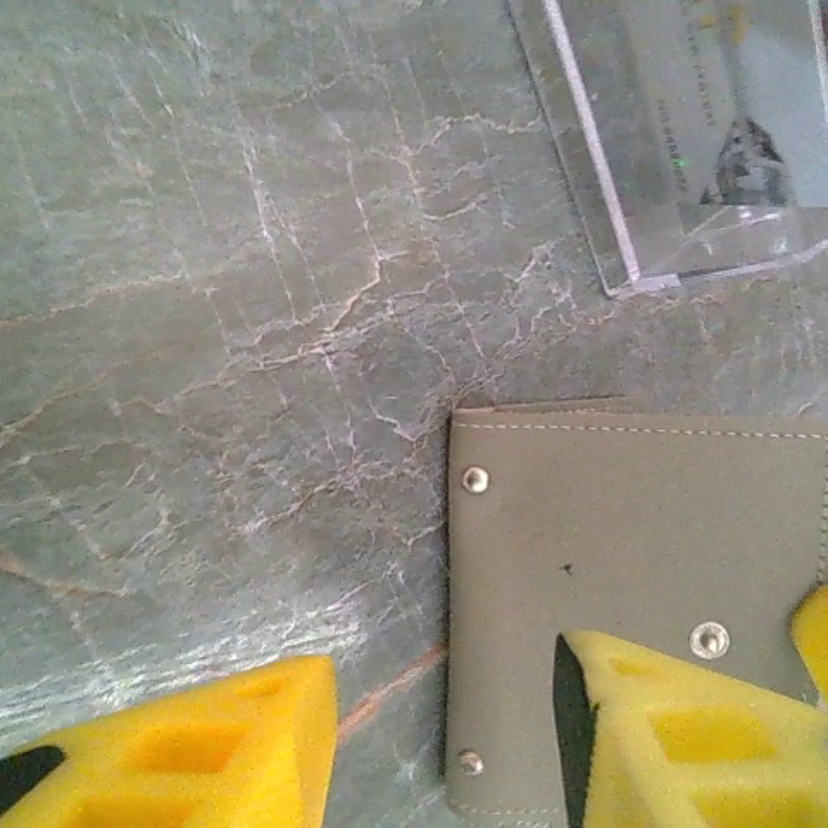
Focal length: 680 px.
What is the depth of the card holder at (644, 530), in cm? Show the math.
Actual span ≈ 7.8 cm
Edge pixels: (451, 612), (789, 616)
Span in the image = √((789 − 451)² + (616 − 612)²) = 338 px
Depth = focal length × actual span / span in the image = 680 × 7.8 / 338 = 15.7 cm
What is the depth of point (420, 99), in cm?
14.6
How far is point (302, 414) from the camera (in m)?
0.14
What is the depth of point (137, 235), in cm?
11.8
